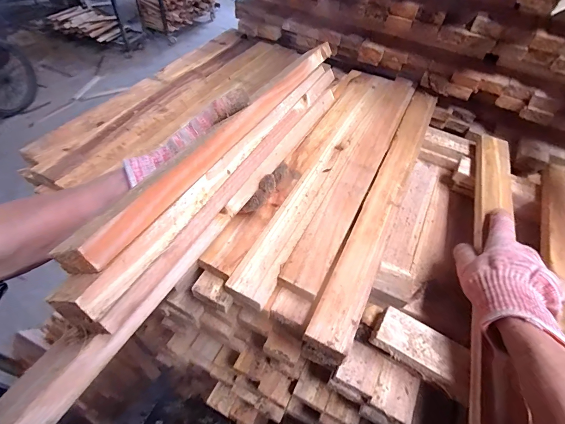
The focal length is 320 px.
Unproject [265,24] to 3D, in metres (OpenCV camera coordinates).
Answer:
(-0.034, -0.388, 0.663)

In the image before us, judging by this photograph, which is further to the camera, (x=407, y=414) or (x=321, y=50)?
(x=321, y=50)

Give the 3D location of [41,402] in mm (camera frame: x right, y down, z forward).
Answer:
(-135, 107, 181)

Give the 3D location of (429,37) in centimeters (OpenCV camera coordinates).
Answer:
(24.7, -29.2, 53.5)

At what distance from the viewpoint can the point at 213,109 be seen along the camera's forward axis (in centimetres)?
32.5

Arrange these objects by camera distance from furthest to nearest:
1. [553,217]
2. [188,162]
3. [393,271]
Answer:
[553,217] > [393,271] > [188,162]

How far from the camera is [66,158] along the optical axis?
16.30 inches

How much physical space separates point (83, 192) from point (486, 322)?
1.321 ft

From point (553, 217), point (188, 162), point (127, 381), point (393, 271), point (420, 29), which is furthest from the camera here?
point (127, 381)

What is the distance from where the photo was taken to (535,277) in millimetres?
308

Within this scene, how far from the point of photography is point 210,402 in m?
0.528

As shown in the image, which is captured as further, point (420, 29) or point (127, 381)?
point (127, 381)

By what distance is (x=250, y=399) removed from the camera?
0.471 meters

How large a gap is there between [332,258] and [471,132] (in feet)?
1.474

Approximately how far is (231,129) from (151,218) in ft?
0.401

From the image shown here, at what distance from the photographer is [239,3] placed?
0.696 metres

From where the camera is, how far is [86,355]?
19.9cm

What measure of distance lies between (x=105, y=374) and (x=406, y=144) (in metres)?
1.503

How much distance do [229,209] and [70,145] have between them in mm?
277

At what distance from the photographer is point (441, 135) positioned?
57.4 centimetres

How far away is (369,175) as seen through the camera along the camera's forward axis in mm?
430

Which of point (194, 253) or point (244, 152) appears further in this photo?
point (244, 152)

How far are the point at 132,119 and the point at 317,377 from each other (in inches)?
17.26
